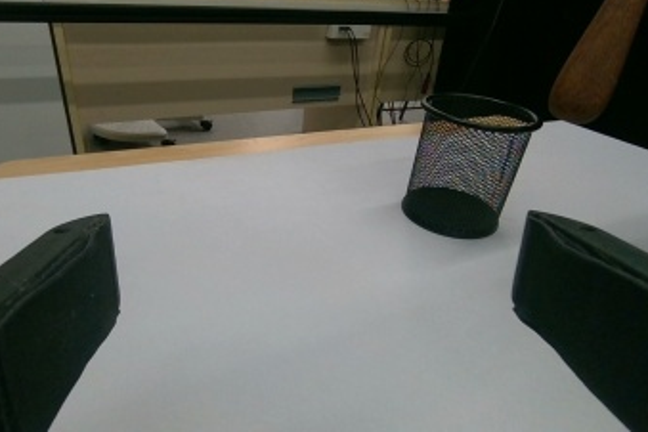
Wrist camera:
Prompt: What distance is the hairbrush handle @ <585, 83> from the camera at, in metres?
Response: 0.246 metres

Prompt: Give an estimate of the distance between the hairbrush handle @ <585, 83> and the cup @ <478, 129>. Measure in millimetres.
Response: 67 millimetres

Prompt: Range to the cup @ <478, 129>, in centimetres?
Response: 29.7 centimetres

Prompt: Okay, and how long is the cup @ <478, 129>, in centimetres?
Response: 12.3 centimetres

